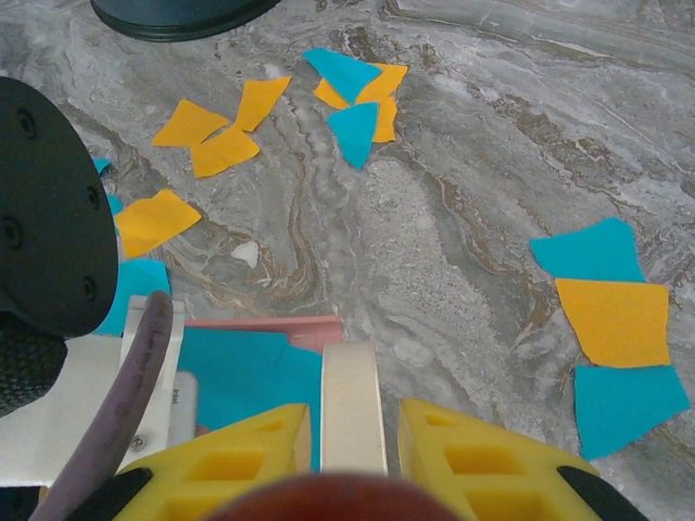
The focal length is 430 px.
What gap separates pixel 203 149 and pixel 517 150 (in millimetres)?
249

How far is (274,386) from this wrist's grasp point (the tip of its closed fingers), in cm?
17.4

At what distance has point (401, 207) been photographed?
0.308 m

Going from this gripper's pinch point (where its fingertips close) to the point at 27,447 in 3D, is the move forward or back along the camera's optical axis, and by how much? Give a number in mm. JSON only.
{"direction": "forward", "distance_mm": 44}

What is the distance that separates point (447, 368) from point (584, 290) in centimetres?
10.2

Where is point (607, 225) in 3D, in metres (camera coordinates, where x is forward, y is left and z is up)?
(0.288, -0.177, 0.024)

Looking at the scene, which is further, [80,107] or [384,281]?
[80,107]

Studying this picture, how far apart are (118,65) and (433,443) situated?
46.1 centimetres

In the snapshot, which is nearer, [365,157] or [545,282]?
[545,282]

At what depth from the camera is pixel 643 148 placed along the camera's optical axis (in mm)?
313

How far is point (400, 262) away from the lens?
0.950 ft

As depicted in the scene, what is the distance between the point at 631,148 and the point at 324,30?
0.930 feet

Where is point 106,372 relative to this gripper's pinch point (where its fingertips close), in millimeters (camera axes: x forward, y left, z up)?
(62, 91, -6)

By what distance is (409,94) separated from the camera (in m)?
0.355

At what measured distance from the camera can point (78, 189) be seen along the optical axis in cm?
10.2

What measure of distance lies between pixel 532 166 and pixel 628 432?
0.185 metres

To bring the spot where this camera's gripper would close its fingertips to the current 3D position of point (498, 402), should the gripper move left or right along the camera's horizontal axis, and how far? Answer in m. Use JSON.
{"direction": "right", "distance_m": 0.086}

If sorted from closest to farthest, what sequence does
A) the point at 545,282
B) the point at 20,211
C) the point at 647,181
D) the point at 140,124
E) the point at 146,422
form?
the point at 20,211
the point at 146,422
the point at 545,282
the point at 647,181
the point at 140,124

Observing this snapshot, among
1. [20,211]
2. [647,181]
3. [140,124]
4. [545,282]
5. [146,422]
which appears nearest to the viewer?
[20,211]

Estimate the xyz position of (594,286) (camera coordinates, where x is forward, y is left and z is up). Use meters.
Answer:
(0.269, -0.157, -0.016)

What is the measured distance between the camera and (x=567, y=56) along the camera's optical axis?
0.359 metres

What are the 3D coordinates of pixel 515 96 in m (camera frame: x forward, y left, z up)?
(0.345, -0.136, 0.135)

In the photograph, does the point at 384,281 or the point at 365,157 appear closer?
the point at 384,281

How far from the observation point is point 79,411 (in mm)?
147

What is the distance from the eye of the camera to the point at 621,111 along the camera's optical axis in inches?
12.98

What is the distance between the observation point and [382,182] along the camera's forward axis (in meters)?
0.319

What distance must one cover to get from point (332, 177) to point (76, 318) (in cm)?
25.1
